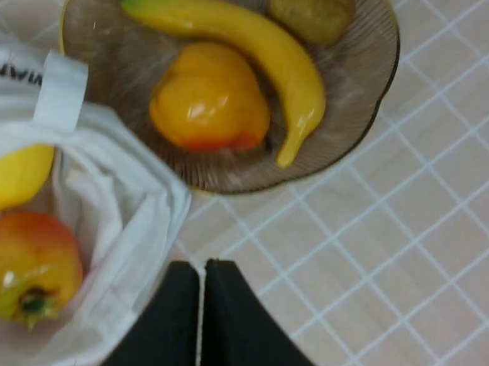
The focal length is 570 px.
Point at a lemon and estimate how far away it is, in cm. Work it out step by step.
Position in the image: (0, 184)
Edges: (1, 157), (22, 204)
Size in the image = √((22 − 1)² + (204 − 157)²) = 51 px
Real size ≈ 3.7 cm
Distance from the camera = focal length × real size ÷ size in the image = 570 × 3.7 ÷ 51 = 41.4 cm
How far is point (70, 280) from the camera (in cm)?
36.5
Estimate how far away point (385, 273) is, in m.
0.42
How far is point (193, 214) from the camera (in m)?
0.43
